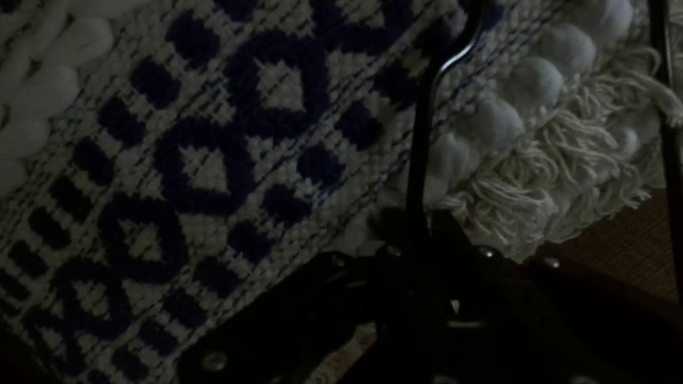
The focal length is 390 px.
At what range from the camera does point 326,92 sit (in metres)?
0.15

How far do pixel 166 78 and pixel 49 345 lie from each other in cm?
14.3

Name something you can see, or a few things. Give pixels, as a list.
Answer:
- black hanger [422, 127]

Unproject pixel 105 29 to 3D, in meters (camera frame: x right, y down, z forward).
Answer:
(-0.090, -0.061, 0.147)

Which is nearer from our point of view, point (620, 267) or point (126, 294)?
point (126, 294)

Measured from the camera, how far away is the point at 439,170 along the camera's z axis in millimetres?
155

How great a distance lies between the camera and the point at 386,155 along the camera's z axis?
0.15 m

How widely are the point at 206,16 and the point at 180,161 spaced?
0.06m

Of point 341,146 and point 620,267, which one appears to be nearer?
point 341,146

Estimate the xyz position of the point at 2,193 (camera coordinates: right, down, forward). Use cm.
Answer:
(-14.7, 0.0, 16.9)

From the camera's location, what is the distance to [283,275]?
0.16 metres

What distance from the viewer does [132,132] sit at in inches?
6.07

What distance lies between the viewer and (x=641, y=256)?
285 mm

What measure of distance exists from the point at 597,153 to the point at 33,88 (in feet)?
0.74

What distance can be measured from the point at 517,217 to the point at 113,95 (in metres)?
0.17

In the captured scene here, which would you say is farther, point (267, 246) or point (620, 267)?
point (620, 267)

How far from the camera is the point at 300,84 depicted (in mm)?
148

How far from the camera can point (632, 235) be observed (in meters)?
0.29
